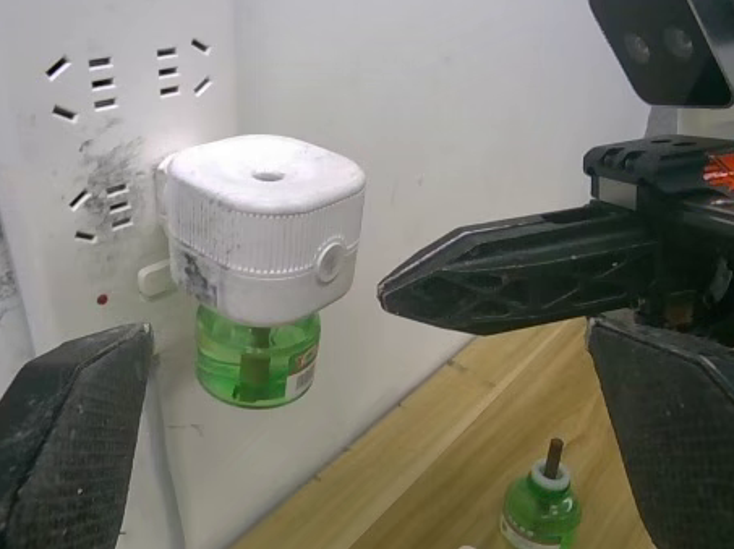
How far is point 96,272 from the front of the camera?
234 millimetres

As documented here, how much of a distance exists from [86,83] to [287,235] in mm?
86

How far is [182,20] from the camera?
8.75 inches

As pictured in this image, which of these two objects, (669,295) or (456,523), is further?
(456,523)

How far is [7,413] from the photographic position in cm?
6.7

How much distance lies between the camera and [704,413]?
76mm

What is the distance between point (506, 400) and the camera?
0.533m

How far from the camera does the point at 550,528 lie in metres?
0.391

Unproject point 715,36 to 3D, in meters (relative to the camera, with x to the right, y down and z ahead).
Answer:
(0.078, -0.054, 0.150)

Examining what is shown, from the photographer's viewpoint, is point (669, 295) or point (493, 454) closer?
point (669, 295)

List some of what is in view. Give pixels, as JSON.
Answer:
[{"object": "green liquid bottle", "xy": [258, 360]}]

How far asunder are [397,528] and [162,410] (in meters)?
0.180

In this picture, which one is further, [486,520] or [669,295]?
[486,520]

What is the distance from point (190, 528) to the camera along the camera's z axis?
379 millimetres

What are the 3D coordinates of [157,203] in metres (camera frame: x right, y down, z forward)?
(-0.080, -0.027, 0.241)

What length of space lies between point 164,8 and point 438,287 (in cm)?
13.9

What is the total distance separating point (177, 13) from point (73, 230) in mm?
85

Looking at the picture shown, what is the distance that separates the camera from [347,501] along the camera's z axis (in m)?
0.432
